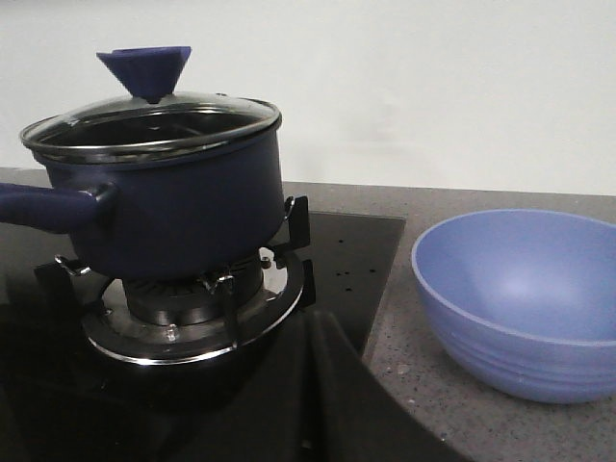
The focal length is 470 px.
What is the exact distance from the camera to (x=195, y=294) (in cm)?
33.8

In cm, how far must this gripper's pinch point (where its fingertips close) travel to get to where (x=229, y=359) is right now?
22.2

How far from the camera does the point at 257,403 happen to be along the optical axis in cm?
7.6

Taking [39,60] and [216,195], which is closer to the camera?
[216,195]

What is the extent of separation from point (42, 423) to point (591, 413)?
0.321 m

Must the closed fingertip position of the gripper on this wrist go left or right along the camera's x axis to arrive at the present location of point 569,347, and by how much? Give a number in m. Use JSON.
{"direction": "right", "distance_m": 0.116}

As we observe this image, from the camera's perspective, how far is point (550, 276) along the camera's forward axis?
0.339m

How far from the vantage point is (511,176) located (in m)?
0.563

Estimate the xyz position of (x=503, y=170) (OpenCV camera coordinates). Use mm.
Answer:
(228, -60, 563)

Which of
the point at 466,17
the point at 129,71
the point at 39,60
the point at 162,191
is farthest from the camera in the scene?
the point at 39,60

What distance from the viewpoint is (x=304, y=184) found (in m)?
0.631

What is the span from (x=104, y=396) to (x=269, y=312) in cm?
12.1

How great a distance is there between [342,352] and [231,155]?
0.708 feet

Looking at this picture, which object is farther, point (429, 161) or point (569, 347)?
point (429, 161)

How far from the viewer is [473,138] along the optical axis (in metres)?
0.556

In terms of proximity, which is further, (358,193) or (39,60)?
(39,60)

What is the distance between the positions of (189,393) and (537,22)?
0.479 metres

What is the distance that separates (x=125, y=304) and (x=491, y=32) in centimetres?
44.9

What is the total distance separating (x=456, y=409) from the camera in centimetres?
27.9

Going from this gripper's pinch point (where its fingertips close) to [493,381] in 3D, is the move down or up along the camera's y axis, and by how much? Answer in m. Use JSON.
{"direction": "down", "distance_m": 0.055}

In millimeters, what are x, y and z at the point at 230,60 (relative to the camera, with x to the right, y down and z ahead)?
(-102, -201, 591)

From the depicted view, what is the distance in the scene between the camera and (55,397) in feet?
1.000

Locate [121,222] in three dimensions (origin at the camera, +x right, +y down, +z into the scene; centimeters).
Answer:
(-11.5, 0.1, 28.6)

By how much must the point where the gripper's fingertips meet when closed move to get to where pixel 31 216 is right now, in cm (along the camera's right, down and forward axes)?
(-13.9, -3.4, 11.6)

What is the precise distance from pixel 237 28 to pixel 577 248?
0.445m

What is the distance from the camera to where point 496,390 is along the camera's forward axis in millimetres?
289

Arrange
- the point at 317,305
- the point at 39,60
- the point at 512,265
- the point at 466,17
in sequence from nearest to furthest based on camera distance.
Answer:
the point at 512,265 → the point at 317,305 → the point at 466,17 → the point at 39,60
